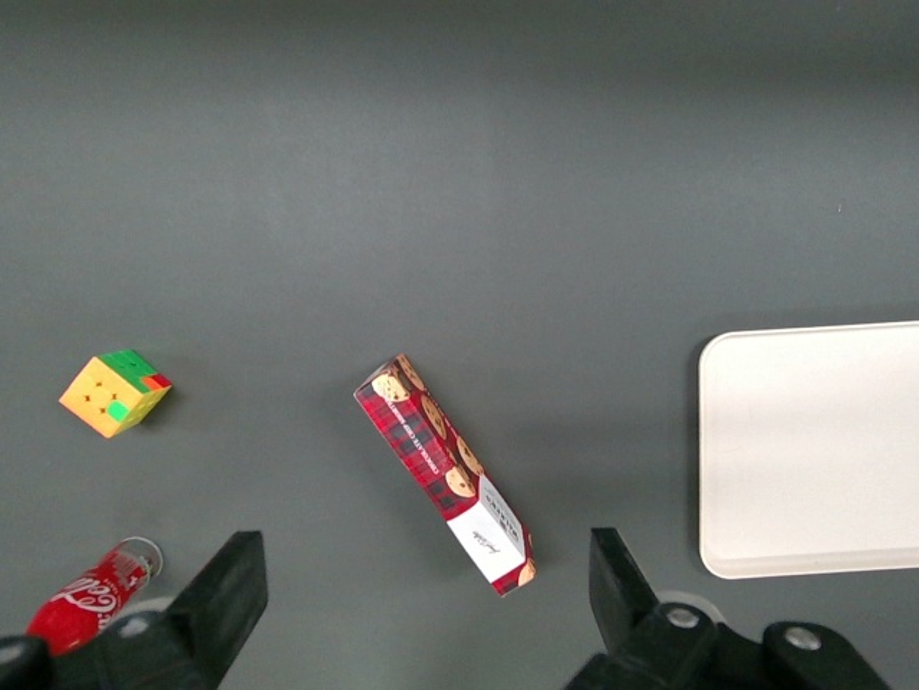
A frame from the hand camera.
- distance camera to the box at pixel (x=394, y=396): 49.2 cm
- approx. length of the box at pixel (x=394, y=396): 24.0 cm
